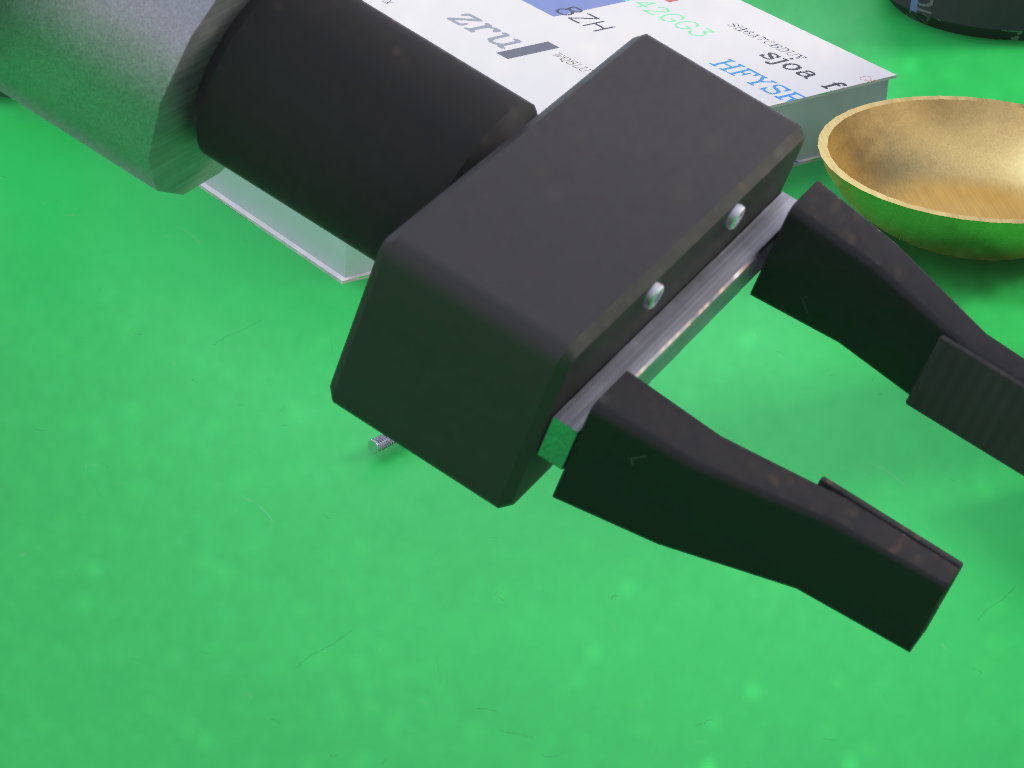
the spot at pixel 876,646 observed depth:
72.3 cm
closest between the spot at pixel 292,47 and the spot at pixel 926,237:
the spot at pixel 292,47
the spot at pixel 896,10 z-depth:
112.2 cm
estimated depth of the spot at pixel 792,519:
50.4 cm
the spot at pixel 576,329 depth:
50.3 cm
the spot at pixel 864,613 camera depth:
51.0 cm
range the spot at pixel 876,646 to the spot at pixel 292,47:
25.3 cm
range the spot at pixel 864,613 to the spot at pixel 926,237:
40.9 cm
